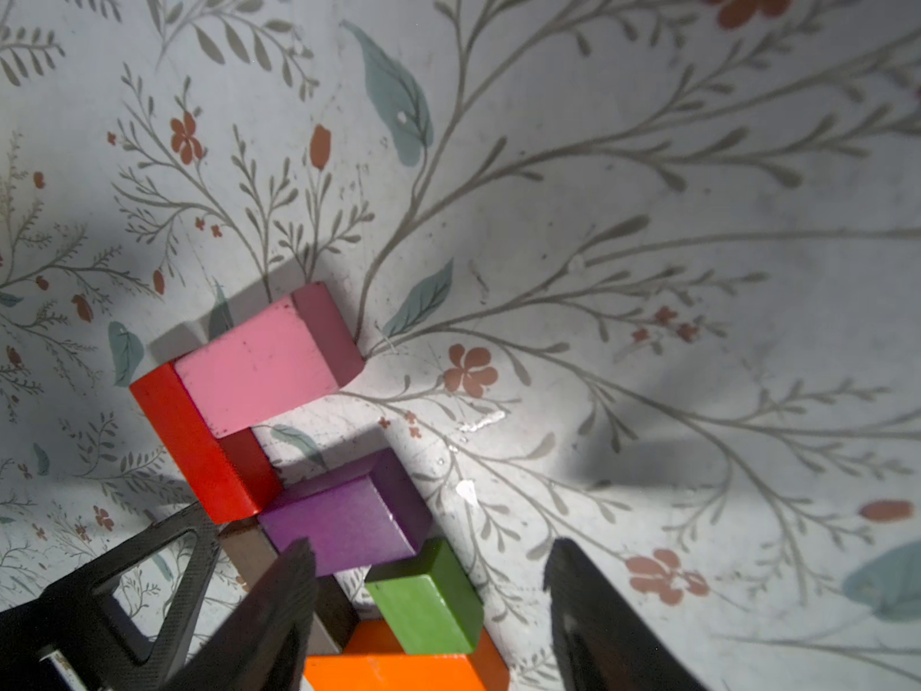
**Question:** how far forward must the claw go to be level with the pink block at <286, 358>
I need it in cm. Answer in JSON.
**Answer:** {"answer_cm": 3.5}

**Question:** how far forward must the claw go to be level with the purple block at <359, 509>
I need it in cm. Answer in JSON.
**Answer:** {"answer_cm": 2.6}

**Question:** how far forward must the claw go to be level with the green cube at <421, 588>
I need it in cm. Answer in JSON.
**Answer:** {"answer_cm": 1.6}

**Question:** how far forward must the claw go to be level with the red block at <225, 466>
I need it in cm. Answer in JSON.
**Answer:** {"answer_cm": 4.4}

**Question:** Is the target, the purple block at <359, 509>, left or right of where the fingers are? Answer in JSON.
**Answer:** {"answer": "left"}

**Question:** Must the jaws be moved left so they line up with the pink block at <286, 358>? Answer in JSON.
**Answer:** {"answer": true}

